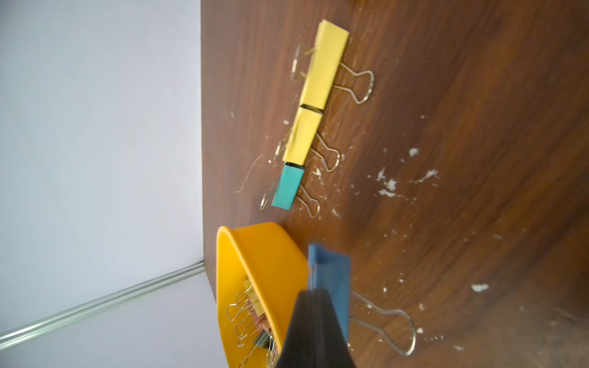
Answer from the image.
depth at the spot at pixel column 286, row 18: 8.0 inches.
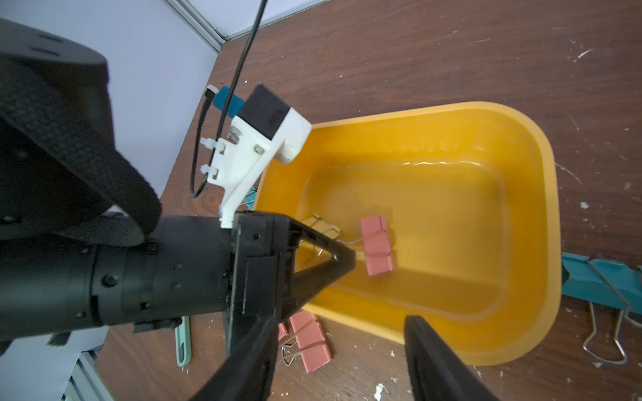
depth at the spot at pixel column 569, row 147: 7.6 inches.
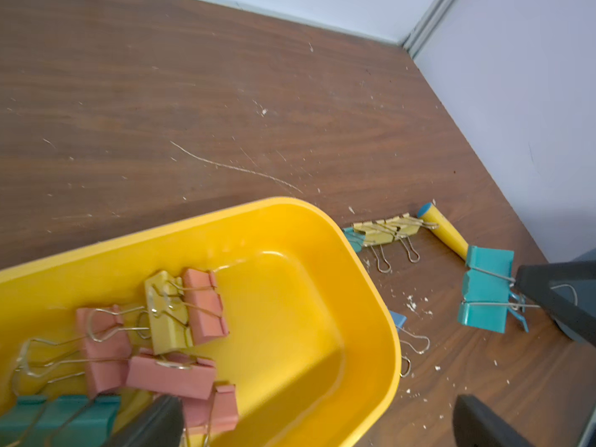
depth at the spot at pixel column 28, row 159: 9.3 inches.
